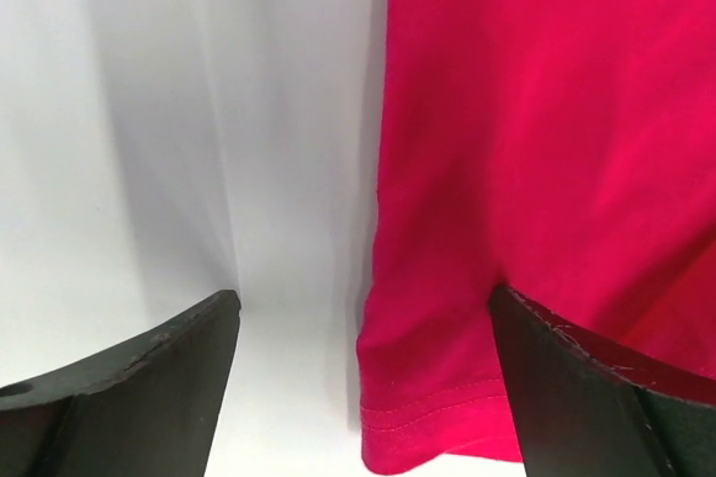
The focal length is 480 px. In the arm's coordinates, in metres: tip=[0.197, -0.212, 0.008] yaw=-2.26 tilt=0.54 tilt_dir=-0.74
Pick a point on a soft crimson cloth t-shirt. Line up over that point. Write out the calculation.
Soft crimson cloth t-shirt: at (568, 157)
Going straight down, the gripper lands at: (363, 298)
Offset right in the image: about 0.057 m
Offset up in the image: about 0.044 m
Image right, in the arm's axes = (cos(yaw), sin(yaw)) = (cos(-2.26), sin(-2.26)) = (-0.636, -0.772)
Image up, in the arm's axes = (-sin(yaw), cos(yaw)) = (0.772, -0.636)
Move = offset right * image right + offset up * image up = 0.057 * (-0.636, -0.772) + 0.044 * (0.772, -0.636) = (-0.002, -0.072) m
Target = tip + move = (0.197, -0.212) + (-0.002, -0.072) = (0.195, -0.284) m
Distance to move = sqrt((-0.002)^2 + (-0.072)^2) = 0.072 m
Lined up before moving (within 0.02 m)? 0.072 >= 0.02, so no
